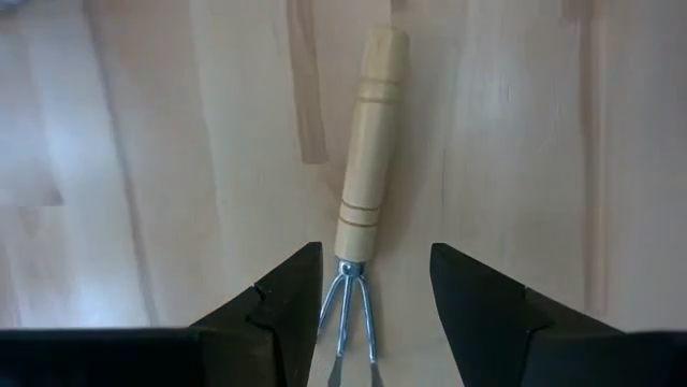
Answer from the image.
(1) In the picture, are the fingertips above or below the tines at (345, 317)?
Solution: above
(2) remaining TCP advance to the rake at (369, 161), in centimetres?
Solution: about 3.5 centimetres
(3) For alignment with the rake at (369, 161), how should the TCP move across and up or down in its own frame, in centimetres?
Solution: 0.1 centimetres left, 2.2 centimetres up
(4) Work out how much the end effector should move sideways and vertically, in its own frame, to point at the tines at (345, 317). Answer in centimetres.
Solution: 1.1 centimetres left, 5.3 centimetres down
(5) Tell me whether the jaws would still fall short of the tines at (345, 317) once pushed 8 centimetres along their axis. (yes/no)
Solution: no
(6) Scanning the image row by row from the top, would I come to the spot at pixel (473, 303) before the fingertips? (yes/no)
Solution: no
